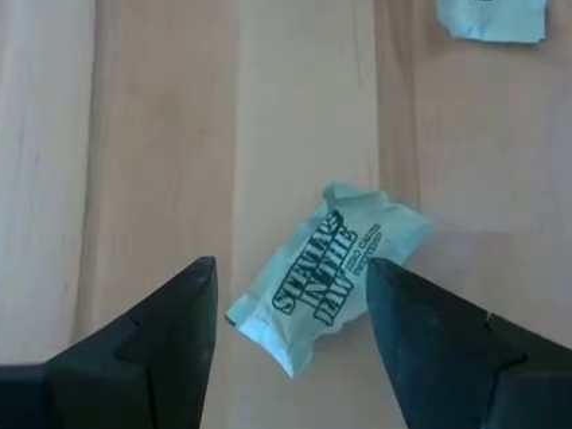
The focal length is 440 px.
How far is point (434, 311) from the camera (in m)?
0.075
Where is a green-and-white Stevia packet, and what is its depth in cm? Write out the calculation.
Location: (306, 297)
Edge pixels: (265, 347), (386, 199)
Apparent size = sqrt((386 - 265)**2 + (347 - 199)**2) = 191 px
True size ~ 5.2 cm
Distance from the camera = focal length * true size / apparent size = 440 * 5.2 / 191 = 12.0 cm
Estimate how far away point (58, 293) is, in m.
0.138
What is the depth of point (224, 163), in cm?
13.7
